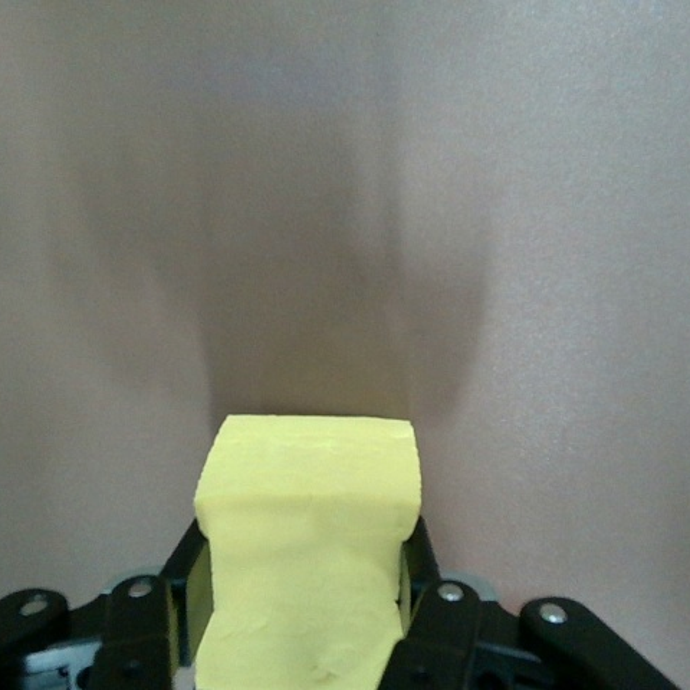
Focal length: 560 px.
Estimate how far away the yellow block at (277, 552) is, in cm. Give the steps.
True span ≈ 4.6 cm
Opposite edges: (212, 552), (398, 552)
Span in pixels = 398 − 212 = 186 px
Depth = focal length × true span ÷ span in pixels = 560 × 4.6 ÷ 186 = 13.8 cm
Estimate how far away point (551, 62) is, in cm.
15.6
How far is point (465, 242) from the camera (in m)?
0.172
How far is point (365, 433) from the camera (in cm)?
17.0
